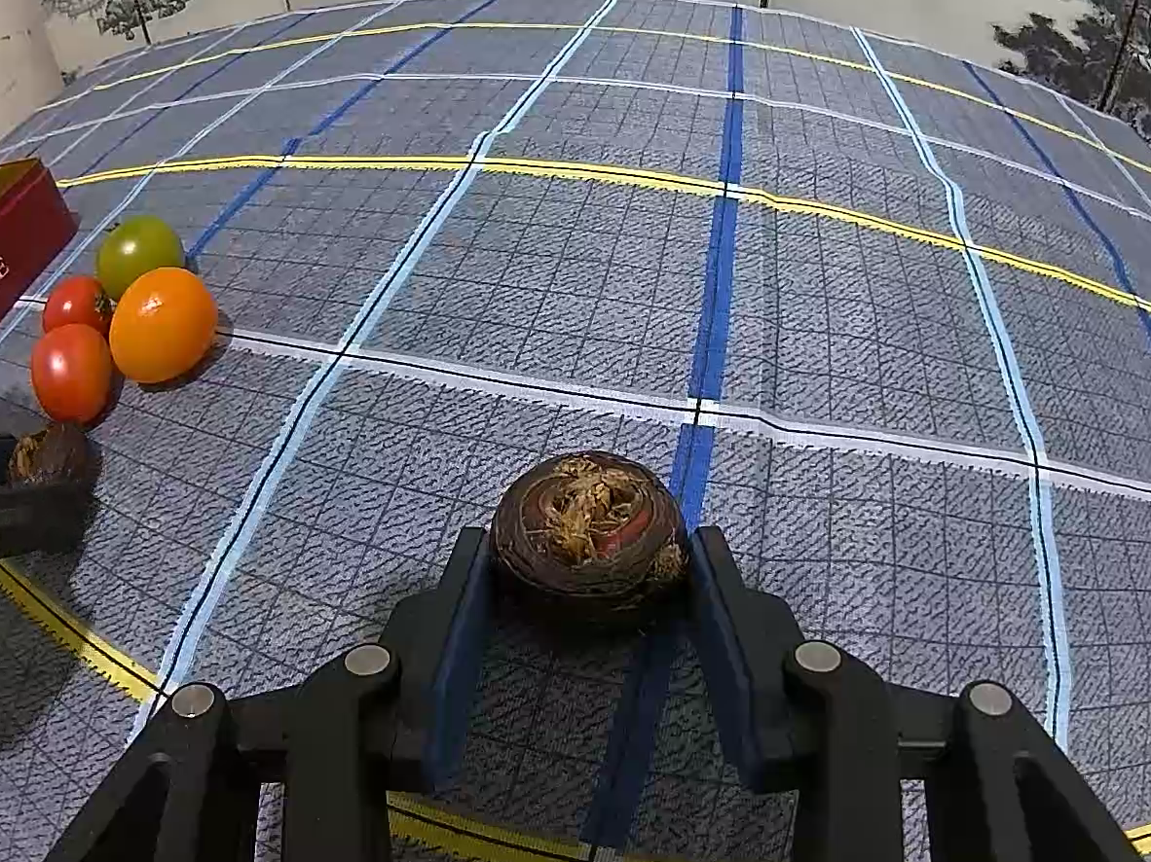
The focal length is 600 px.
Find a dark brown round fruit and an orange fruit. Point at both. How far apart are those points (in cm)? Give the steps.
Dark brown round fruit: at (589, 529), depth: about 10.3 cm
Orange fruit: at (167, 318), depth: about 14.6 cm
Gap in the image plane: about 13.4 cm
Depth gap = 14.6 - 10.3 = 4.3 cm
Total distance = sqrt(gap in the image plane^2 + depth gap^2) = sqrt(13.4^2 + 4.3^2) = 14.1 cm
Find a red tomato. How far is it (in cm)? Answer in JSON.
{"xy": [86, 376], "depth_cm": 14.1}
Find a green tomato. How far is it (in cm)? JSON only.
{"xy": [140, 243], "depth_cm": 16.6}
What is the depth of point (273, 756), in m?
0.06
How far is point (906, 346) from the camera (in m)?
0.17
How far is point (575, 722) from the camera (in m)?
0.10
